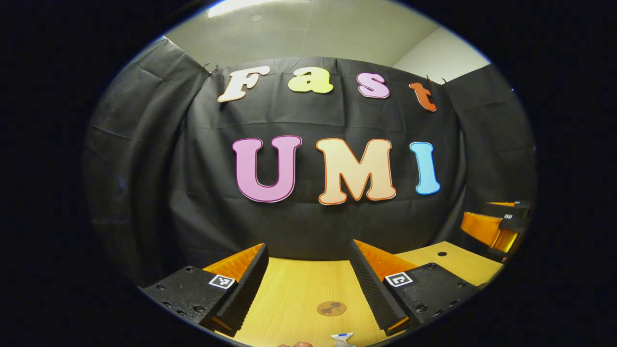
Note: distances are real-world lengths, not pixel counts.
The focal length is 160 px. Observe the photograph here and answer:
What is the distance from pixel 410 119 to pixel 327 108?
0.45 m

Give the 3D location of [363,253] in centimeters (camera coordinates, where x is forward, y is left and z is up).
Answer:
(10.8, -4.6, -7.3)

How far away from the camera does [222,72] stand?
0.63m

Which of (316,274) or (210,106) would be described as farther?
(210,106)

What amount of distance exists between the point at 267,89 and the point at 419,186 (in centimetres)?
91.3

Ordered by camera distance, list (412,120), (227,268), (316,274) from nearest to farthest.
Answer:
(227,268) → (316,274) → (412,120)

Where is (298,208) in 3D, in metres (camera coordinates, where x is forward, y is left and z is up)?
(0.617, 0.040, -0.147)

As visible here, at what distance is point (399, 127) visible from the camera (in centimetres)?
61.8

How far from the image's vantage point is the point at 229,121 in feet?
2.05

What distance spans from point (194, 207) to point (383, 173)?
2.906 feet

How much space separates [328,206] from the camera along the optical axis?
0.62 meters

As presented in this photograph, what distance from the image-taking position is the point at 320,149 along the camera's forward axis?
623mm

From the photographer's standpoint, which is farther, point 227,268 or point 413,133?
point 413,133

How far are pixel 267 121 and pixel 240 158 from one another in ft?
0.71

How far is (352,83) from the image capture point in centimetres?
63.5

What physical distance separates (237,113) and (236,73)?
0.34m

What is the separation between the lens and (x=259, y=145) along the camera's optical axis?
0.62 meters

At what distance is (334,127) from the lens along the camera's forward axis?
62.7 cm

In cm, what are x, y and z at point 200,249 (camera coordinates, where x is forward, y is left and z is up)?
(53.9, 52.8, -41.0)

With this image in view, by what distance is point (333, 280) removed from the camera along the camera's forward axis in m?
0.45

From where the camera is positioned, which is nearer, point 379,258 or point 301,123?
point 379,258

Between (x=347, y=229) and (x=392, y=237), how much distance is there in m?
0.24

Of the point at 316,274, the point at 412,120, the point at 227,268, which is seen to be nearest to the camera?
the point at 227,268
